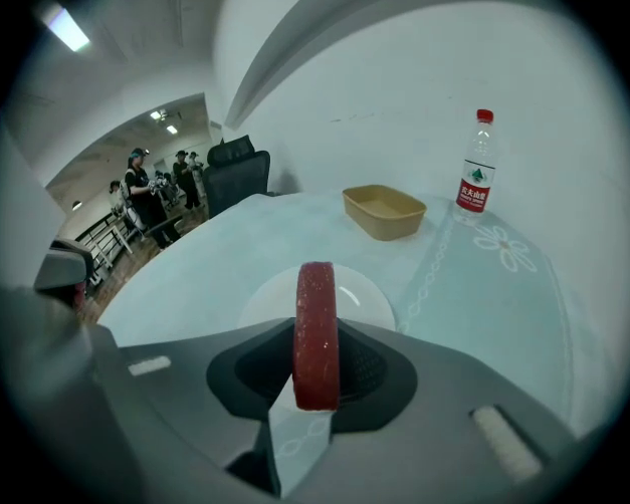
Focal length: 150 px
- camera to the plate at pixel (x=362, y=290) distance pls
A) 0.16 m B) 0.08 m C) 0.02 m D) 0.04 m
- A)
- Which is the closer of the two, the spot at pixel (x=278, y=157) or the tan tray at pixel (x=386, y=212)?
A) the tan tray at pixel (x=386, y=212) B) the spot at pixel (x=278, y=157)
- A)
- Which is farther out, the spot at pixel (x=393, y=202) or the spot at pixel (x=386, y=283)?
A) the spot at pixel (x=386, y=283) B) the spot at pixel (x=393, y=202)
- B)
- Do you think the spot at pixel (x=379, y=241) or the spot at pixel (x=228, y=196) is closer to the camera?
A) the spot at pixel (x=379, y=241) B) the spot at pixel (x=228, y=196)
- A)
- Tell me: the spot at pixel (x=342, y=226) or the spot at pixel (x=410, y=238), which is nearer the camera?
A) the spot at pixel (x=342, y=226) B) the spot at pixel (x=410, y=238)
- B)
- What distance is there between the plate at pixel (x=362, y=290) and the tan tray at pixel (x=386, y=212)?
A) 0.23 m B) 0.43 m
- A)
